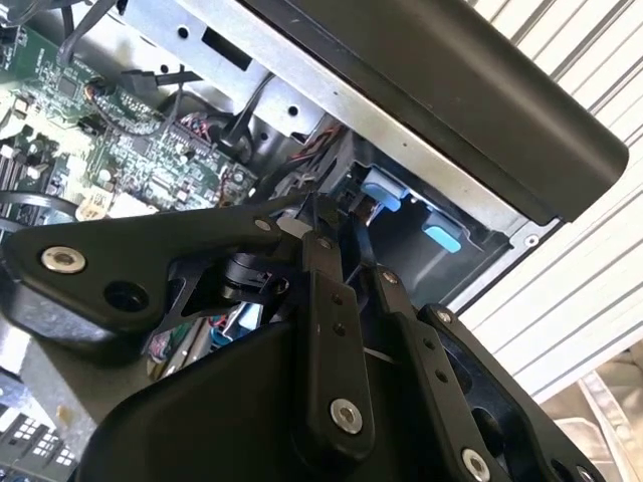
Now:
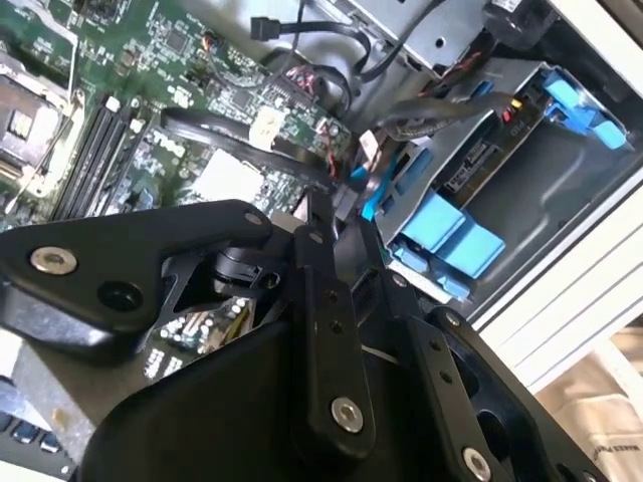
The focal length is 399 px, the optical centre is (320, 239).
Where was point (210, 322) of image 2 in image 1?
hidden
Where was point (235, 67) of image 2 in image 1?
[130, 113]
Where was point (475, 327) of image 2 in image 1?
hidden
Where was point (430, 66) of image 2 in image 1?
[287, 134]
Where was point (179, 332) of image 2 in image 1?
hidden
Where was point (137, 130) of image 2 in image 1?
[35, 176]
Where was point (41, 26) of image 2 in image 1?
out of view
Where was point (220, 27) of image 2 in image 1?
[110, 73]
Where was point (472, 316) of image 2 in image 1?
hidden
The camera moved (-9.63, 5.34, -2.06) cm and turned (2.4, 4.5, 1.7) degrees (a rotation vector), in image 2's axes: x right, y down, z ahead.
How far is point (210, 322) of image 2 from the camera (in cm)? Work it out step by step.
Match in image 1: hidden, so can't triangulate
Depth by eye: about 38.8 cm
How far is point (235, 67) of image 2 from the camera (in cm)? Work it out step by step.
Match in image 1: (130, 113)
Lens distortion: small
With the camera's turn undone = (130, 113) rotated by (-2.4, -4.5, -1.7) degrees = (89, 133)
Parallax in x = 89 - 235 = -146 px
Pixels from centre = 89 - 320 = -231 px
Depth = (focal length * move right - pixels from centre * move ahead) / parallax = (399 * (-9.63) - (-231) * (-2.06)) / (-146) = (-3842.37 - 475.86) / (-146) = -4318.23 / (-146) = 29.6 cm
